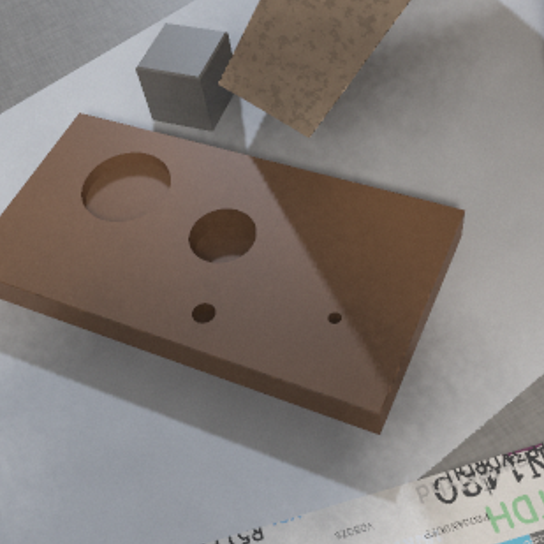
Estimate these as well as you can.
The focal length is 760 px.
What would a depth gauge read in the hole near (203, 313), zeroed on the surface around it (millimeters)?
about 6 mm
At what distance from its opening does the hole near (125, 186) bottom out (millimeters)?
about 6 mm
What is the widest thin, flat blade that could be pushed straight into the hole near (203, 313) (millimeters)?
about 9 mm
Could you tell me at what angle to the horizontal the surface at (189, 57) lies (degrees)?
about 0°
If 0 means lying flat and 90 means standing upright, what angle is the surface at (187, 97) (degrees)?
about 90°
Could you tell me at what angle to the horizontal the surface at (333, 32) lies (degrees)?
about 90°
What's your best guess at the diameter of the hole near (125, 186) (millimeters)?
about 38 mm
